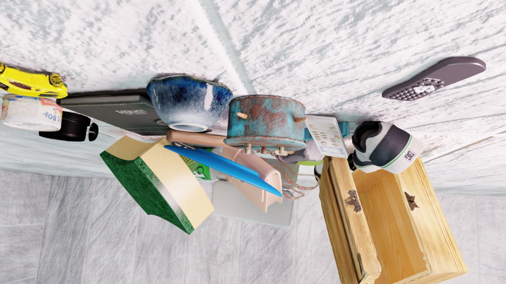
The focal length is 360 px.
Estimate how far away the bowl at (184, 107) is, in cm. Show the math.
Opposite edges: (146, 87), (226, 107)
Actual size parallel to the image plane ≈ 10.6 cm
Size in the image = √((226 − 146)² + (107 − 87)²) = 82 px
Distance from the camera = focal length × actual size ÷ size in the image = 360 × 10.6 ÷ 82 = 46.5 cm
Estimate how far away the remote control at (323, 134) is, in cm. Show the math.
Opposite edges: (306, 115), (346, 158)
Actual size parallel to the image plane ≈ 10.1 cm
Size in the image = √((346 − 306)² + (158 − 115)²) = 59 px
Distance from the camera = focal length × actual size ÷ size in the image = 360 × 10.1 ÷ 59 = 61.6 cm
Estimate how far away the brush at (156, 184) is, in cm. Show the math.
Opposite edges: (122, 136), (197, 227)
Actual size parallel to the image plane ≈ 25.9 cm
Size in the image = √((197 − 122)² + (227 − 136)²) = 118 px
Distance from the camera = focal length × actual size ÷ size in the image = 360 × 25.9 ÷ 118 = 79.0 cm
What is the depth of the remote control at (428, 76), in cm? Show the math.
Opposite edges: (384, 97), (477, 58)
Actual size parallel to the image plane ≈ 10.9 cm
Size in the image = √((477 − 384)² + (97 − 58)²) = 101 px
Distance from the camera = focal length × actual size ÷ size in the image = 360 × 10.9 ÷ 101 = 38.9 cm
